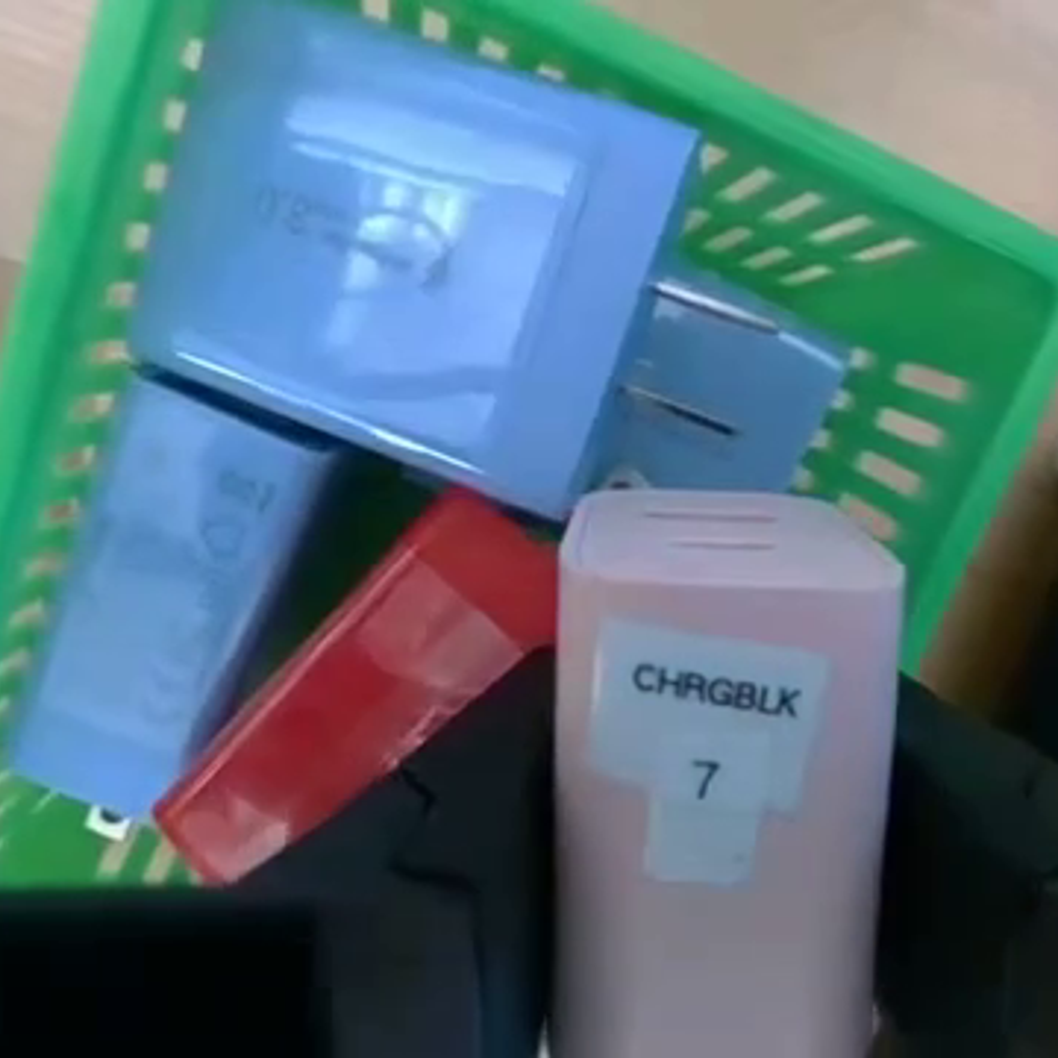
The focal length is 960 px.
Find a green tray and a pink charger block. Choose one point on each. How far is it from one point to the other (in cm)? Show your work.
Green tray: at (827, 224), depth ~ 12.1 cm
Pink charger block: at (727, 648), depth ~ 7.0 cm
Offset in the image plane ~ 5.1 cm
Depth offset = 12.1 - 7.0 = 5.1 cm
Straight-line distance = sqrt(offset in the image plane**2 + depth offset**2) = sqrt(5.1**2 + 5.1**2) = 7.2 cm
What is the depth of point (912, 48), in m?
0.160
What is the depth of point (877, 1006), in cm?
8.6
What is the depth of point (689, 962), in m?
0.073
